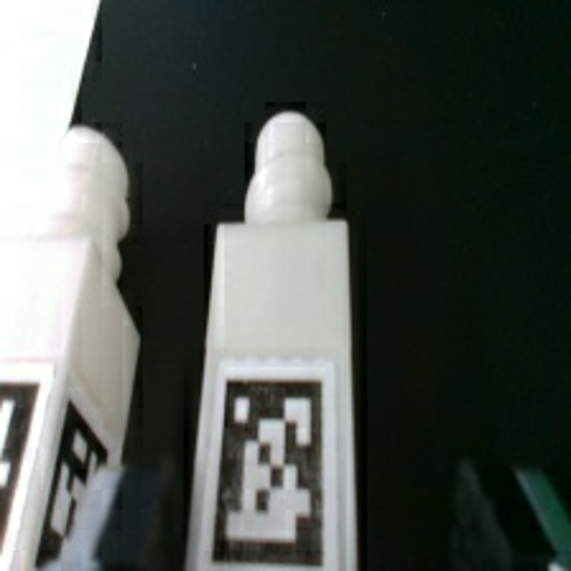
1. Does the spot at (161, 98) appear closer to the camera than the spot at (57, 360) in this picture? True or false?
False.
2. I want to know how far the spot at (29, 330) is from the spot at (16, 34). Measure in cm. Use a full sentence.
The direct distance between the spot at (29, 330) and the spot at (16, 34) works out to 12.3 centimeters.
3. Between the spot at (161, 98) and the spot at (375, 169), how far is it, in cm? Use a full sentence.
The straight-line distance between the spot at (375, 169) and the spot at (161, 98) is 8.2 centimeters.
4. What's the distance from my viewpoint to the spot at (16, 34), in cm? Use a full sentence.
The distance from the camera to the spot at (16, 34) is 17.5 centimeters.
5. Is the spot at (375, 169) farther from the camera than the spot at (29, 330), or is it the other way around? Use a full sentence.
Of the pair the spot at (375, 169) and the spot at (29, 330), the one farther out is the spot at (375, 169).
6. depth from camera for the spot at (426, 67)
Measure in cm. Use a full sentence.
The depth of the spot at (426, 67) is 14.9 centimeters.
